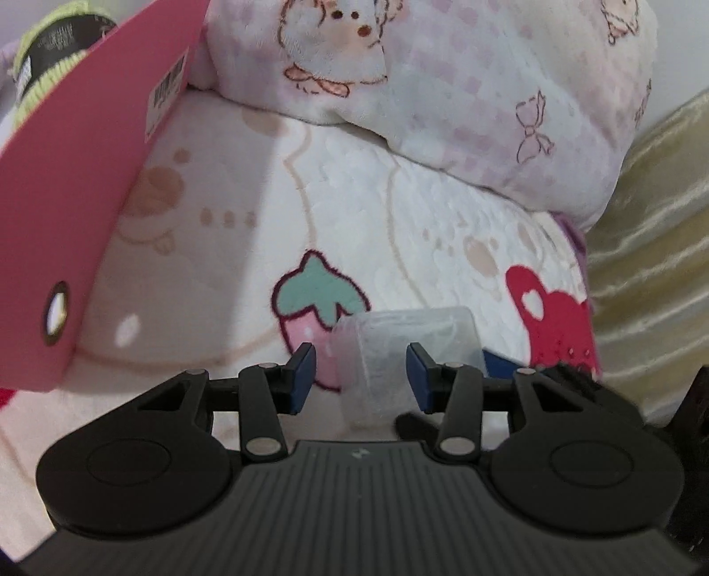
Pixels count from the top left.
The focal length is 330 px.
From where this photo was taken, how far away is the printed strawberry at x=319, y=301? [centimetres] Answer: 18.5 centimetres
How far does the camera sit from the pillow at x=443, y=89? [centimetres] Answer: 23.7 centimetres
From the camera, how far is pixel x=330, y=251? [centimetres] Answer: 20.2 centimetres
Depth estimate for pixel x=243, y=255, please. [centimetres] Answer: 17.3 centimetres
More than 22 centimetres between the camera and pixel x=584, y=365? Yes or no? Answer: Yes
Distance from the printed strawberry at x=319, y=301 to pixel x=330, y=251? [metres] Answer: 0.034 metres
